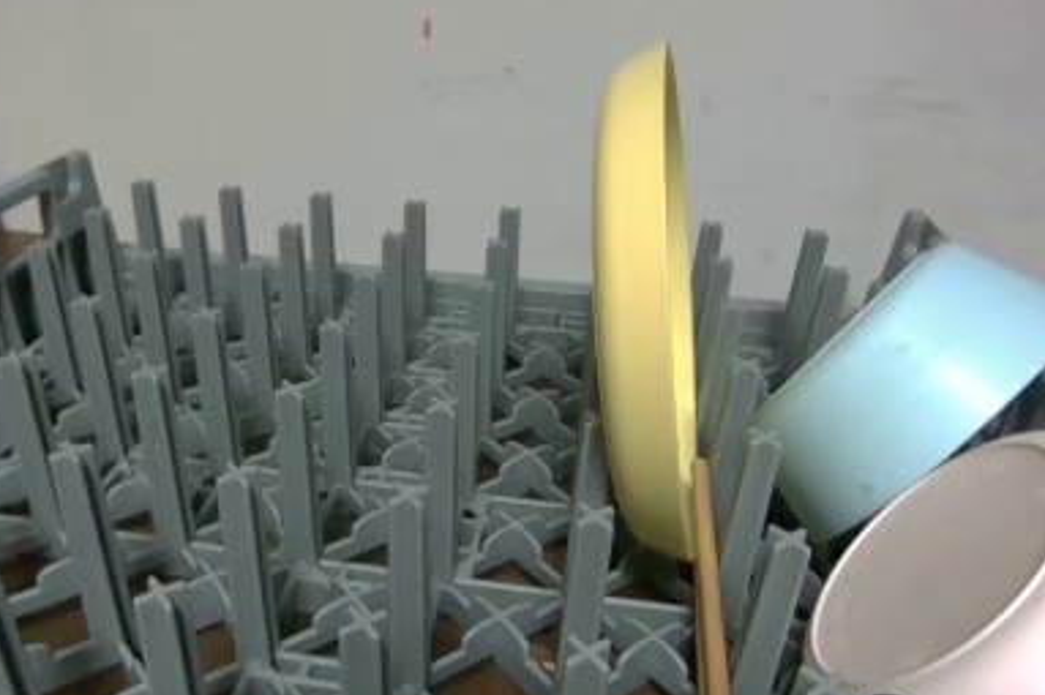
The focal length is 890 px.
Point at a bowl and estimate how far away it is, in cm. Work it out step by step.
Position in the image: (942, 350)
Endpoints: (785, 497), (1024, 273)
Span in pixels = sqrt((1024 - 785)^2 + (497 - 273)^2) = 328 px
Actual span: about 10.4 cm
Distance = focal length * actual span / span in pixels = 890 * 10.4 / 328 = 28.2 cm
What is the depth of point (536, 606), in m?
0.328
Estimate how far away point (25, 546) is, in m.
0.355
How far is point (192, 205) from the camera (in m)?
0.649
